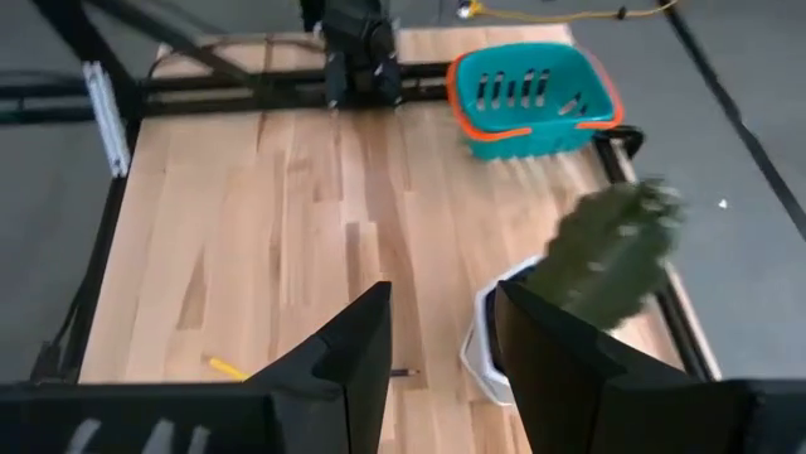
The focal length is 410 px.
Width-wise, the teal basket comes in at 0.18 m.
